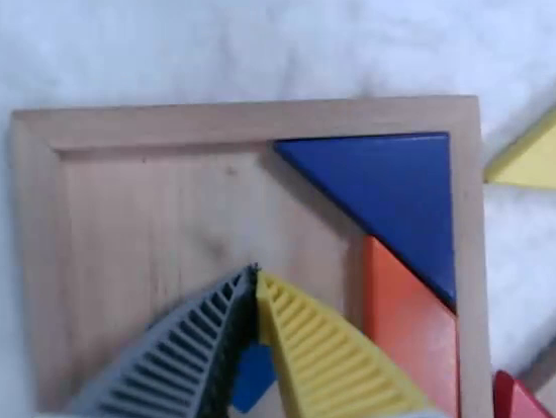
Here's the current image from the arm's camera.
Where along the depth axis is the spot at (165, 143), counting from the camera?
11 cm.
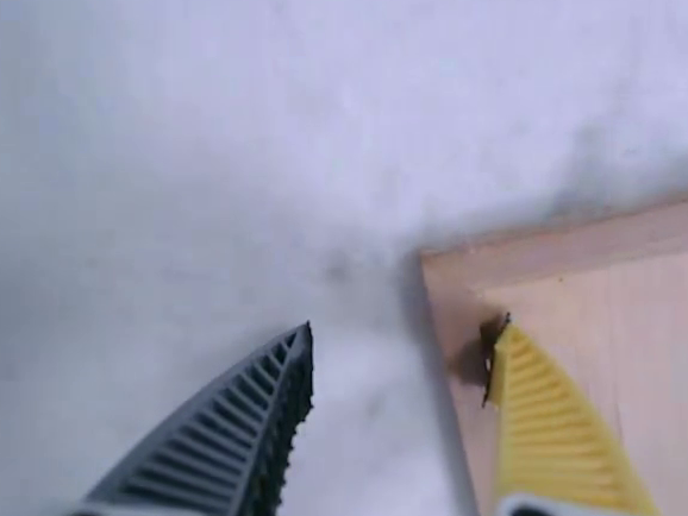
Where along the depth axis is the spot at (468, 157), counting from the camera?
11 cm.
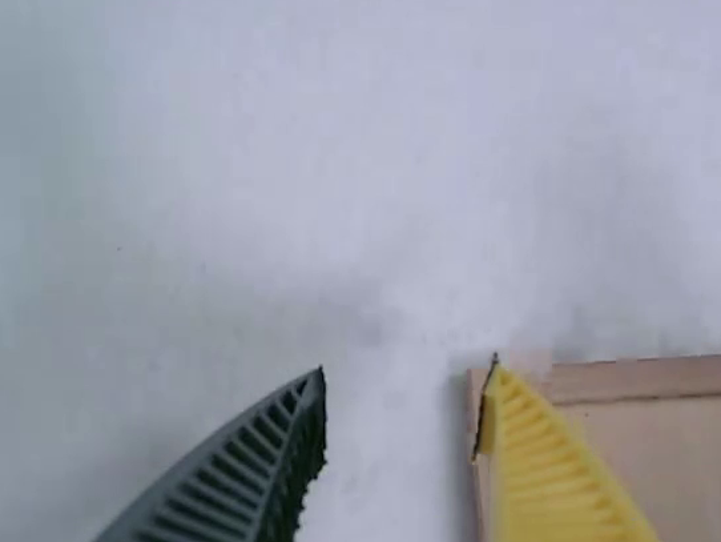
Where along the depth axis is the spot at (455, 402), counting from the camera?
15 cm.
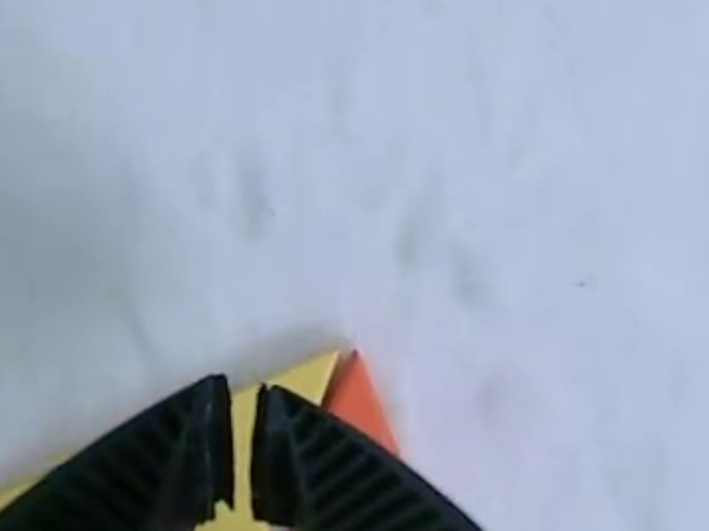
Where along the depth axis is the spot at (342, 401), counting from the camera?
18 cm.
